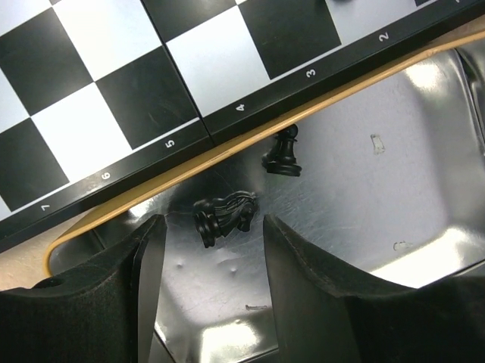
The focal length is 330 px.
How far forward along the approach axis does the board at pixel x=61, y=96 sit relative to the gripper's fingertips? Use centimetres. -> 3.2cm or so.
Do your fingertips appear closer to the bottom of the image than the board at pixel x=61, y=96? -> Yes.
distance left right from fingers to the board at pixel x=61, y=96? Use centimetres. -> It comes to 6.3cm to the left.
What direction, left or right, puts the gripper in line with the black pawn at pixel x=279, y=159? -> My answer: right.
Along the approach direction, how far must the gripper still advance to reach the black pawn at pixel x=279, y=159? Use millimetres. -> Looks like 22mm.
